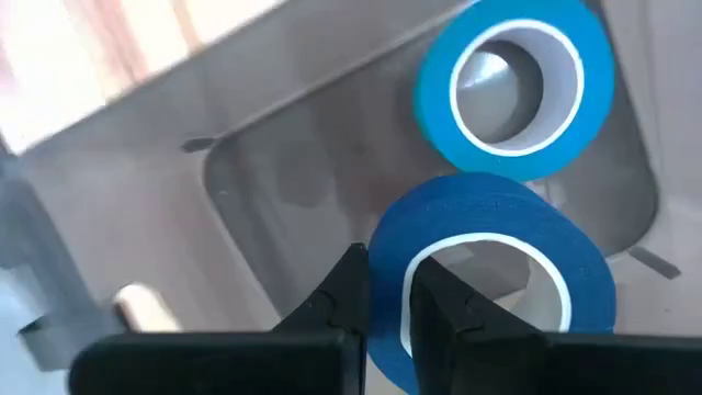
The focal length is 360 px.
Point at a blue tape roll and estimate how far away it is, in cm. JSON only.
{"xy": [552, 26], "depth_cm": 11.1}
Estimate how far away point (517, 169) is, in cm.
12.5
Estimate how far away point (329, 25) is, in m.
0.143
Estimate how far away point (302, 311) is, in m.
0.066
